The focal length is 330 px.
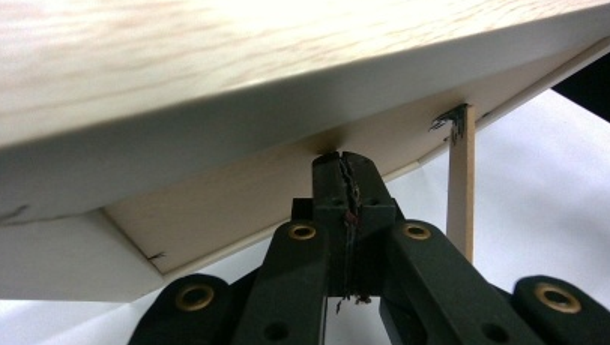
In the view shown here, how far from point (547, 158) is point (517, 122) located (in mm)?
55

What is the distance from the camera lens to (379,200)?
0.079m

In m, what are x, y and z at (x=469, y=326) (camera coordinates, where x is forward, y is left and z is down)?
(0.047, -0.024, 0.022)

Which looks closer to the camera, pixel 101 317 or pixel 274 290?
pixel 274 290

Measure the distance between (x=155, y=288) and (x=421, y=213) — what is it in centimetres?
19.5

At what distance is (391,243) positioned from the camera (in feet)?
0.234

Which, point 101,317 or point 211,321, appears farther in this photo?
point 101,317

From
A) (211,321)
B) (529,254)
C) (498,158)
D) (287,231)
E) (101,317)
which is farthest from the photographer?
(498,158)

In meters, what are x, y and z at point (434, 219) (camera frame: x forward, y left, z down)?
(0.256, -0.103, 0.037)

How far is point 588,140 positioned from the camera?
35.4 centimetres

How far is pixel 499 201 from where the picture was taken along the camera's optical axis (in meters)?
0.279

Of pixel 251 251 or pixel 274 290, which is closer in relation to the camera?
pixel 274 290

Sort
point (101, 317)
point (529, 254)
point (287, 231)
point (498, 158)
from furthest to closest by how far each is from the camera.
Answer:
point (498, 158)
point (529, 254)
point (101, 317)
point (287, 231)

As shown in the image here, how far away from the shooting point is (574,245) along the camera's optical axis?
0.848 feet

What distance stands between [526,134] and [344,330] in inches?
11.74

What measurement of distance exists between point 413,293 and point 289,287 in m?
0.024

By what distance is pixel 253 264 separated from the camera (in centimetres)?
21.0

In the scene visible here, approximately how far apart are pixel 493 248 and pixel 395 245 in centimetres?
22.1

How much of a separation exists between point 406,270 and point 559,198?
12.18 inches

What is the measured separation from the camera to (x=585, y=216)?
28.0 centimetres

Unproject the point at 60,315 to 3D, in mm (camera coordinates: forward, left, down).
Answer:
(182, 136, 80)

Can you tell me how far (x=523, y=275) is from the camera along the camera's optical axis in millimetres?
235

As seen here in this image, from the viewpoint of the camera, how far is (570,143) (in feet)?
1.136
